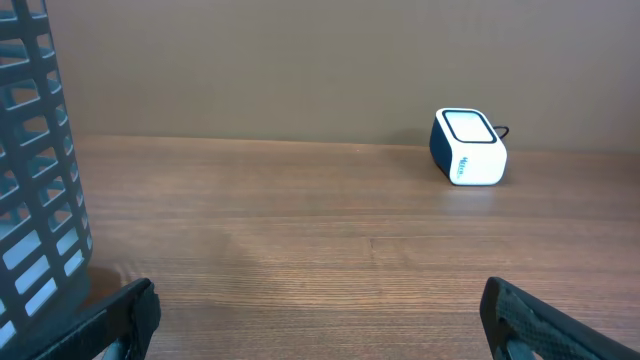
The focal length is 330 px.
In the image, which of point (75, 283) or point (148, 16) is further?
point (148, 16)

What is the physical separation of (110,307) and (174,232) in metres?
0.326

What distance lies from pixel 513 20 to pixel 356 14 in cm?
26.7

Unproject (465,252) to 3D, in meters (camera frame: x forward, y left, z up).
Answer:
(0.369, -0.165, -0.082)

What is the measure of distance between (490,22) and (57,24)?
2.289 feet

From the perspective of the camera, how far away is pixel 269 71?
56.1 centimetres

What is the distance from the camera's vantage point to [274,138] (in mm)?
624

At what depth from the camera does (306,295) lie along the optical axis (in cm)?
30.6

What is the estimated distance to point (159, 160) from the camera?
527 mm

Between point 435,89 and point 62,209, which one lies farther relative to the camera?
point 435,89

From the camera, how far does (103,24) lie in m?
0.507

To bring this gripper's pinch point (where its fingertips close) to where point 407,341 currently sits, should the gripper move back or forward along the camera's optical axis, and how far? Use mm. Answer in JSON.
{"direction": "forward", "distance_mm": 176}

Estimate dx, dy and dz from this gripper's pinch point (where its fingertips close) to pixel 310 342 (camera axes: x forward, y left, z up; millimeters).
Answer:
(170, 8, -99)

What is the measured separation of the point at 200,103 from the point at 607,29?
72.3 cm

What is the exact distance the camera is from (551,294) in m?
0.322

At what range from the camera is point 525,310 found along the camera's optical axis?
74 millimetres

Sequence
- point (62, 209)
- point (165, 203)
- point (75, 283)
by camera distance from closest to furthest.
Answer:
point (62, 209) < point (75, 283) < point (165, 203)

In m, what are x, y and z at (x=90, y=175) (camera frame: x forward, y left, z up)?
(0.477, 0.342, 0.008)

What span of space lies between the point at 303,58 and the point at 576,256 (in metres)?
0.477

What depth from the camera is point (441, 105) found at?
61.0 centimetres

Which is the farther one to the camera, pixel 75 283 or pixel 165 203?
pixel 165 203

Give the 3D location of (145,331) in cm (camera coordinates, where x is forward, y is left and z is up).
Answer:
(8.9, 4.9, -4.2)

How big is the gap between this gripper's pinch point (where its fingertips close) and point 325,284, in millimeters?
235

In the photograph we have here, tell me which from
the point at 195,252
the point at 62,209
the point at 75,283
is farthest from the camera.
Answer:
the point at 195,252

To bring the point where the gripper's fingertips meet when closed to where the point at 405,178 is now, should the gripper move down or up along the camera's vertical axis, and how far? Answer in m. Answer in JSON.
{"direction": "up", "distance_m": 0.037}

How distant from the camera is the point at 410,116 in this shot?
2.026 ft

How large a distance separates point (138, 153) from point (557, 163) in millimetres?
746
